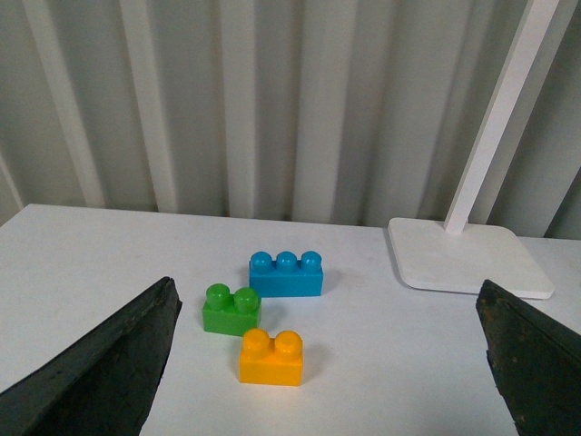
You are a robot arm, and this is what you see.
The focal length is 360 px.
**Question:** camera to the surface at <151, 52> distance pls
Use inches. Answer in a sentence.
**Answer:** The camera sees the surface at <151, 52> at a depth of 21.2 inches.

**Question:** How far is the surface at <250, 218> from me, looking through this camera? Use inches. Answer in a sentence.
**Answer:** Measured from the camera, the surface at <250, 218> is 27.3 inches away.

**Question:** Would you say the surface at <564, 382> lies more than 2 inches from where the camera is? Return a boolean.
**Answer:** true

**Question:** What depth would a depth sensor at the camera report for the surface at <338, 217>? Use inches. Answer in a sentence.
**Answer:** The camera's distance to the surface at <338, 217> comes out to 27.4 inches.

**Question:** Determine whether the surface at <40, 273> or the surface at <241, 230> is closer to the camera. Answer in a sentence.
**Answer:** Comparing the surface at <40, 273> with the surface at <241, 230>, the nearer to the camera is the surface at <40, 273>.

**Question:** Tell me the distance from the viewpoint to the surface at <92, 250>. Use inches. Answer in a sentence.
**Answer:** The surface at <92, 250> is at a depth of 22.2 inches.

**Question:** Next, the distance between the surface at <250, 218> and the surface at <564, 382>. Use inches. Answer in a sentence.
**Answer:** The Euclidean distance from the surface at <250, 218> to the surface at <564, 382> measures 25.1 inches.

